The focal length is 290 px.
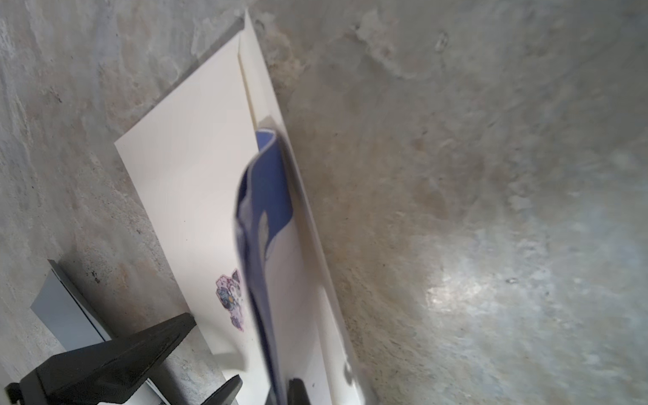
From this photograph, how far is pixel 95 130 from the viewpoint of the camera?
0.158 metres

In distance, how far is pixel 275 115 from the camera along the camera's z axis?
120 millimetres

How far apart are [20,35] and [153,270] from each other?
6.05 inches

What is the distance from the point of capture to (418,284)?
0.122 m

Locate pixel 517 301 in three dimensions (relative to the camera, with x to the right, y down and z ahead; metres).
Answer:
(0.068, 0.034, 0.112)

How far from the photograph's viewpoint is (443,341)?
4.92 inches

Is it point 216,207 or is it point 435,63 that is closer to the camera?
point 435,63

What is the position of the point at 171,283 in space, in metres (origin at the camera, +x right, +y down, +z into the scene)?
(-0.105, 0.052, 0.177)

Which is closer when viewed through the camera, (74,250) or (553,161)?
(553,161)

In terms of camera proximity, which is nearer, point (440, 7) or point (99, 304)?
point (440, 7)

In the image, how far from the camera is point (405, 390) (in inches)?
5.43

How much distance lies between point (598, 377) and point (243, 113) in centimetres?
16.1

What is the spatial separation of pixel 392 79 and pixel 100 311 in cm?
28.6

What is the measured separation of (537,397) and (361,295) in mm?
75

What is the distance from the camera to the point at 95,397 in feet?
0.448

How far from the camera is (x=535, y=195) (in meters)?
0.102

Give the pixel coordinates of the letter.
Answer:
(267, 190)

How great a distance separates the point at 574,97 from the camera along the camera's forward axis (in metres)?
0.093
